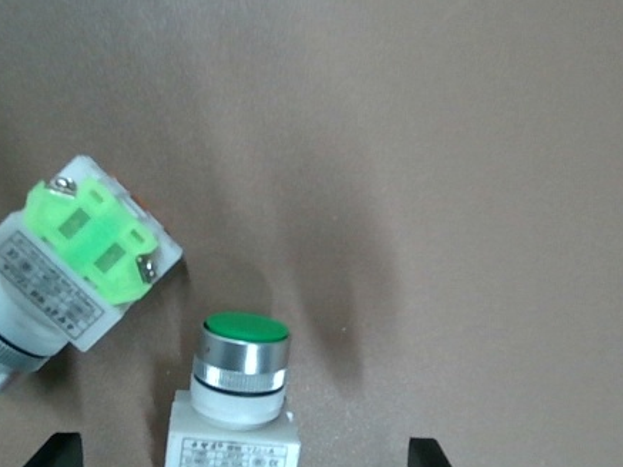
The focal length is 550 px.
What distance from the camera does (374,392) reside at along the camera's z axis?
177 mm

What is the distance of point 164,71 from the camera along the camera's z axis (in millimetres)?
155

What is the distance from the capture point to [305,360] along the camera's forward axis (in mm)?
172

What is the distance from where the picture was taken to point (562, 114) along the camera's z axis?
0.18 m

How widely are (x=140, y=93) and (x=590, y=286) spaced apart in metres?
0.15

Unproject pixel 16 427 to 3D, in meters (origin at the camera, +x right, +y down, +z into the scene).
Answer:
(-0.089, 0.059, 0.158)

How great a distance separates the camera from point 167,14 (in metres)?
0.15

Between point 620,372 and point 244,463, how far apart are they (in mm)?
133

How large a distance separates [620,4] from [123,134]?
15.4 centimetres

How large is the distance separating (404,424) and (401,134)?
9.3 centimetres

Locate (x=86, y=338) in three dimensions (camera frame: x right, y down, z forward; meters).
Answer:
(-0.056, 0.026, 0.133)

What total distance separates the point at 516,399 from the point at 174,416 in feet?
0.37

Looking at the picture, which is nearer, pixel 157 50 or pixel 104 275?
pixel 104 275

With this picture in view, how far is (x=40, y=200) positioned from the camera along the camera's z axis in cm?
12.8

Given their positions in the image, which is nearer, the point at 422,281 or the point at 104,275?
the point at 104,275

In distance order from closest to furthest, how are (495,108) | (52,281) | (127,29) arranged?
(52,281) → (127,29) → (495,108)

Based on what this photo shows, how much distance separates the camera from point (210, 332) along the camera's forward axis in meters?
0.14

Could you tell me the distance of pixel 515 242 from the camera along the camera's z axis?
0.18m

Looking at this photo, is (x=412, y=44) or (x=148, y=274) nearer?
(x=148, y=274)

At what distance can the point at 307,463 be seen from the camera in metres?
0.18

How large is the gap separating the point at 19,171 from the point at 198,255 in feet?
0.18

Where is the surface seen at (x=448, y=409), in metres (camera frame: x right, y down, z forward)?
(0.045, 0.058, 0.182)

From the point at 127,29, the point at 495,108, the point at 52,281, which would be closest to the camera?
the point at 52,281
